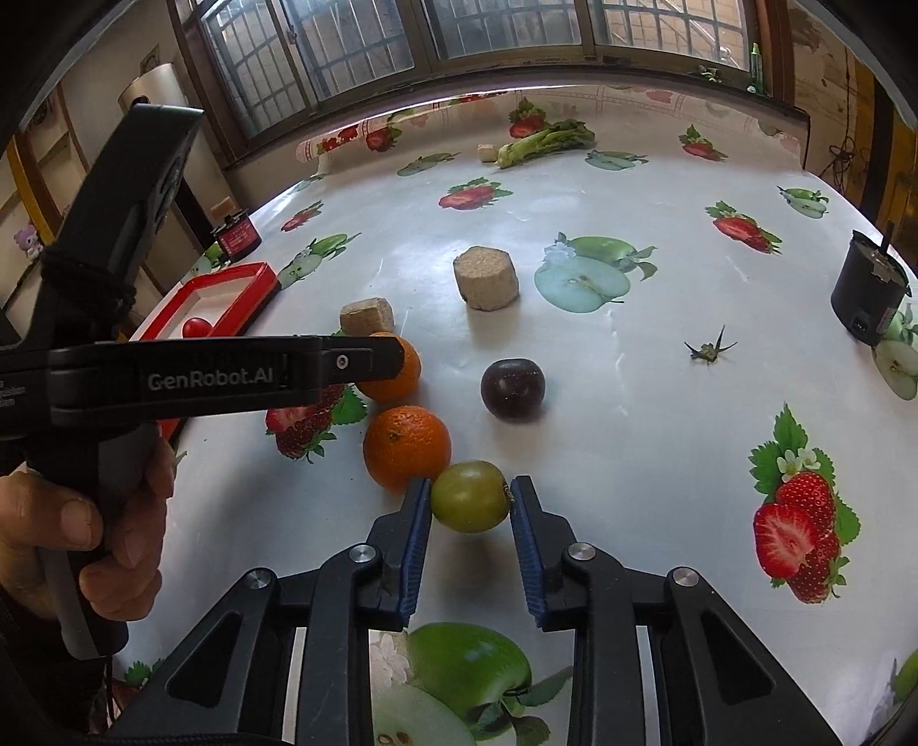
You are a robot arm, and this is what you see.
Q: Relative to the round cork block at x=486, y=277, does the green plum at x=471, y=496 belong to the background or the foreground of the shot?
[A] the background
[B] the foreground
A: B
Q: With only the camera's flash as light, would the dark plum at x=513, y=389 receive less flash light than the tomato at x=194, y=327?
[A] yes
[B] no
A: B
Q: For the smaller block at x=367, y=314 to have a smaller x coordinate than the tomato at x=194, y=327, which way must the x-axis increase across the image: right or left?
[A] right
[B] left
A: B
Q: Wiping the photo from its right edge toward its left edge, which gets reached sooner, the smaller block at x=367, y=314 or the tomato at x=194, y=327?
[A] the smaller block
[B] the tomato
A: A
